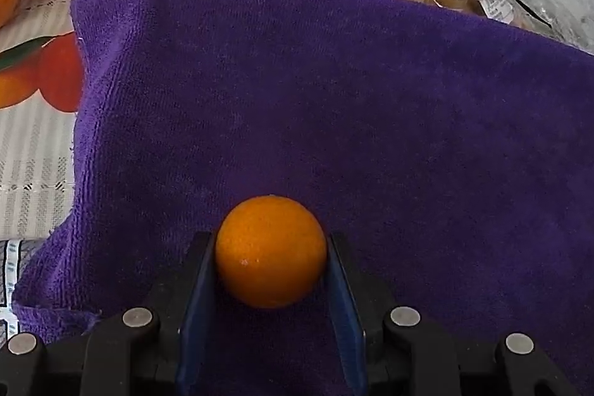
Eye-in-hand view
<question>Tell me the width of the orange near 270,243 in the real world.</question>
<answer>1.2 in</answer>
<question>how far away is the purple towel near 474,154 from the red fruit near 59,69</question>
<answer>8.1 in</answer>
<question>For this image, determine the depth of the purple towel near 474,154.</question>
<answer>6.6 in</answer>
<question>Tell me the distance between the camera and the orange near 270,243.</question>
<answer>4.0 in</answer>
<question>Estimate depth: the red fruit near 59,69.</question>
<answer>6.7 in</answer>
